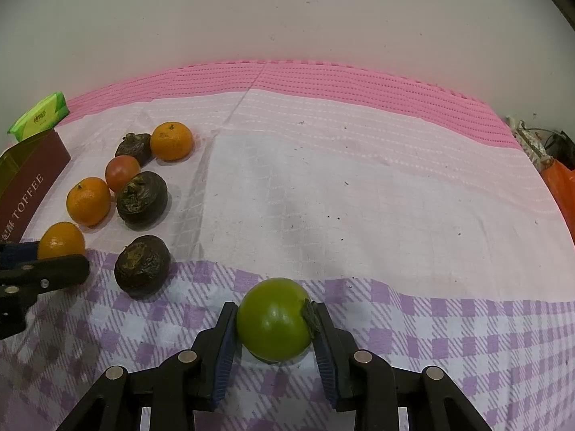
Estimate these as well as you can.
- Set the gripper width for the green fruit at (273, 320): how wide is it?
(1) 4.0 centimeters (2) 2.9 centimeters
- 2
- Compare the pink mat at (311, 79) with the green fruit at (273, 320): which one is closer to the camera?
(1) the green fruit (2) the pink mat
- 1
